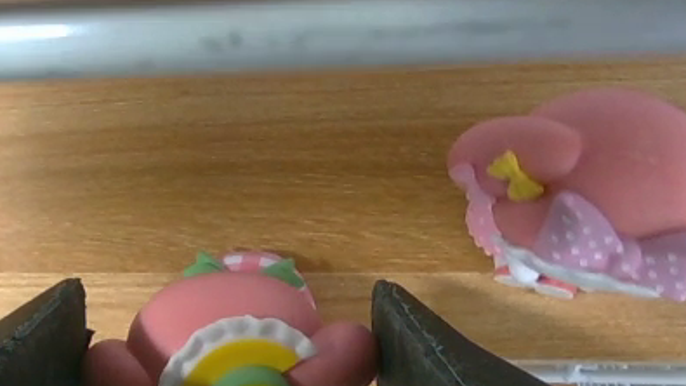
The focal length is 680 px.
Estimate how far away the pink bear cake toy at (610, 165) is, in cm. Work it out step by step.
Physical span ~ 3.9 cm
Endpoints: (610, 89), (610, 291)
Span in the image = 291 - 89 = 202 px
Depth = focal length * physical span / span in the image = 680 * 3.9 / 202 = 13.1 cm
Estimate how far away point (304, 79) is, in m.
0.199
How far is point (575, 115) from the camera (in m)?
0.130
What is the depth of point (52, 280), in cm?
19.1
